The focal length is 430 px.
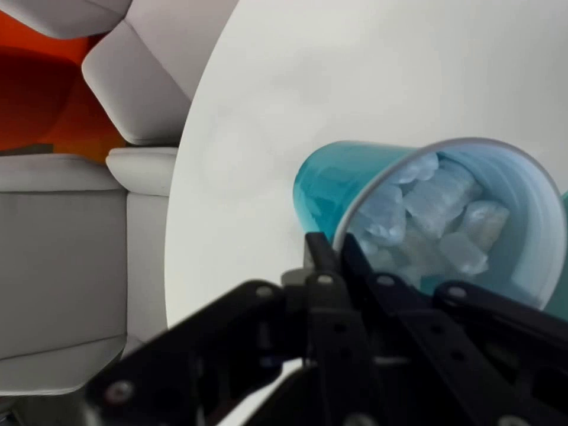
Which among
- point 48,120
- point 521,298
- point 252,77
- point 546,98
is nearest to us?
point 521,298

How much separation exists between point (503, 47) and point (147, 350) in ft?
1.096

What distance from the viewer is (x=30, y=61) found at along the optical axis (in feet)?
3.456

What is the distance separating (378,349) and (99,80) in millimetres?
892

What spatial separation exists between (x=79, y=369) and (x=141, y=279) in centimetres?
26.8

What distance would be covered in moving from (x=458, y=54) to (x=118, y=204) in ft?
2.881

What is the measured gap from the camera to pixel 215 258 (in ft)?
1.659

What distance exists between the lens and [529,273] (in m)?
0.182

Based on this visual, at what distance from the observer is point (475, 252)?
18.5cm

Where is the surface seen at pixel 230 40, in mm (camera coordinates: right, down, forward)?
(-59, -188, 470)

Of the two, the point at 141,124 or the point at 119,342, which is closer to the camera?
the point at 141,124

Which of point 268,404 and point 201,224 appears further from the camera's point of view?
point 201,224

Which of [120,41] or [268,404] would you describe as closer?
[268,404]

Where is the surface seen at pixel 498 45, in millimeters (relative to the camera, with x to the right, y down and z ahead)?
(154, -121, 329)

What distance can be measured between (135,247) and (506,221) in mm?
968

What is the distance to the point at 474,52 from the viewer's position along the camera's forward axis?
1.107 ft

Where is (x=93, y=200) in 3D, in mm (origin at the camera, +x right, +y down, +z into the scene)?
(-447, -30, 984)

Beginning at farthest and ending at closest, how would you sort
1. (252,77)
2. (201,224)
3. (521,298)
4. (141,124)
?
1. (141,124)
2. (201,224)
3. (252,77)
4. (521,298)

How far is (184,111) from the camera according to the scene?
2.833 ft

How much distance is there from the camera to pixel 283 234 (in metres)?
0.447

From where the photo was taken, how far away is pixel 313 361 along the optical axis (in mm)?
89

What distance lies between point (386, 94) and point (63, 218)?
0.816 meters

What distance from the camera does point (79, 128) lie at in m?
1.355
